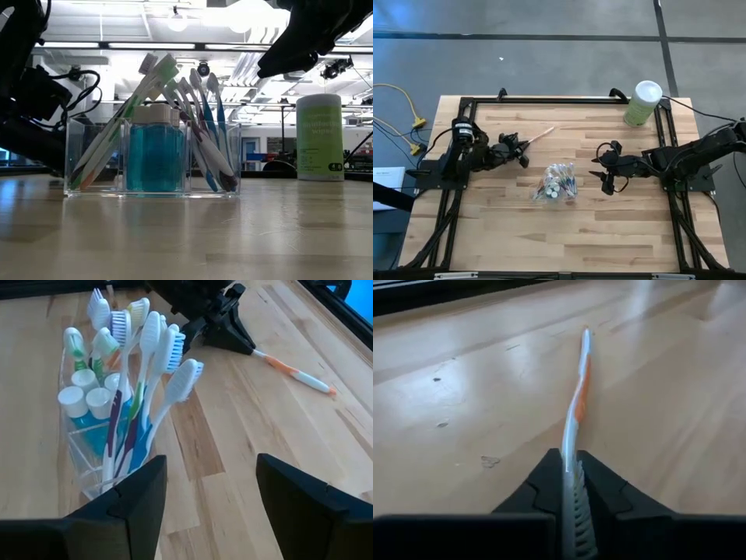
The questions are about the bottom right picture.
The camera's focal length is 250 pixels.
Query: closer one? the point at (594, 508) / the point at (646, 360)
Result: point at (594, 508)
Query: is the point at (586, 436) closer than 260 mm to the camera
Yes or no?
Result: Yes.
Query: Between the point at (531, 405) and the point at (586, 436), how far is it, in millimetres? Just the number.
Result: 49
